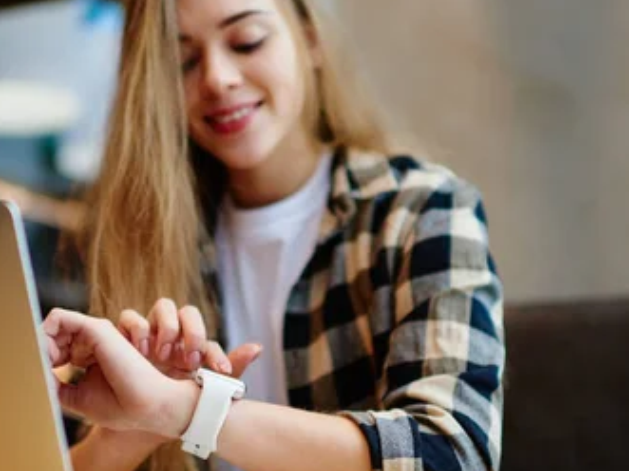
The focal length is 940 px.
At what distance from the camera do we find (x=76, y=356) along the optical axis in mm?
883

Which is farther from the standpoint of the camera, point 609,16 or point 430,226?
point 609,16

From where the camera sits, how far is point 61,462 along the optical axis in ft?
2.00

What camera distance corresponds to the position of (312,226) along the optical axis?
1.39m

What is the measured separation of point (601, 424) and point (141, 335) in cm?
76

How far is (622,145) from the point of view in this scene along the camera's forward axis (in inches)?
69.8

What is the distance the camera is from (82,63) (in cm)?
687

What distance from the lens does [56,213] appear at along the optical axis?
26.3 feet

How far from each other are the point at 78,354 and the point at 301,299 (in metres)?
0.48

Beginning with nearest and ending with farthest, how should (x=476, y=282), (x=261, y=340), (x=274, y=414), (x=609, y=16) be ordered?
(x=274, y=414) → (x=476, y=282) → (x=261, y=340) → (x=609, y=16)

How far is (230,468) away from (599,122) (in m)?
0.98

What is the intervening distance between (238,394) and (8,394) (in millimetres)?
280

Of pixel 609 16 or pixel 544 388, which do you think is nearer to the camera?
pixel 544 388

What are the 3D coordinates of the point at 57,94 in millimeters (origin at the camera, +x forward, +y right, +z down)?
(4931, -1367, -754)

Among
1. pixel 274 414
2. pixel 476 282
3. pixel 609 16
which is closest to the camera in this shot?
pixel 274 414

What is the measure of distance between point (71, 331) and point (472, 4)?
4.42 ft

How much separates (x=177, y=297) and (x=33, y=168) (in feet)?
23.9

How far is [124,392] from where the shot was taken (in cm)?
80

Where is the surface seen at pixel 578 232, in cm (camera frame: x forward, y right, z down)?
(180, 50, -1)

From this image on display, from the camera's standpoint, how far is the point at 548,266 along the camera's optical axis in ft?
5.99

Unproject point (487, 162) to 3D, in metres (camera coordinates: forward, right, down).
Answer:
(1.90, 0.35, -0.15)

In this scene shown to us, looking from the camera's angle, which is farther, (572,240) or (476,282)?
(572,240)

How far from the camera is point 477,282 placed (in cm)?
113
